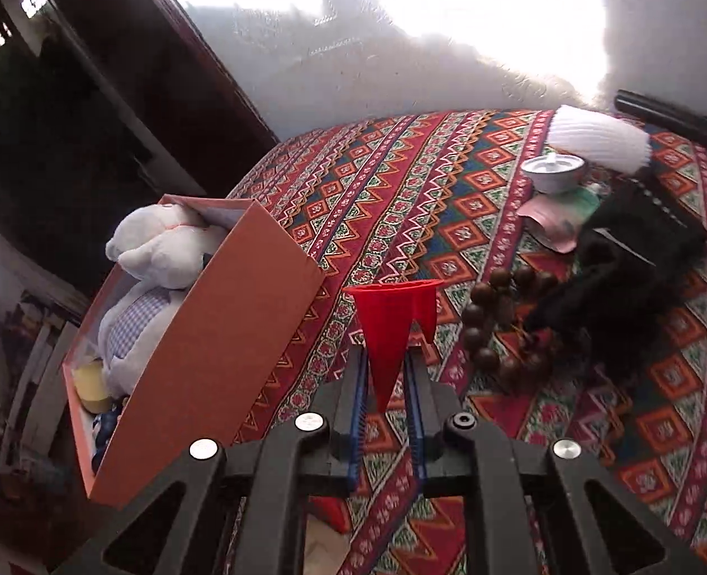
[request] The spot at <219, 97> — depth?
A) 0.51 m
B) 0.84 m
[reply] B) 0.84 m
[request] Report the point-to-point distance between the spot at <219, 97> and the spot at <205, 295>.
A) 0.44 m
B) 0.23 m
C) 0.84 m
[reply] C) 0.84 m
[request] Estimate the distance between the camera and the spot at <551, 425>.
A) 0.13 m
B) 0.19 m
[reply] B) 0.19 m
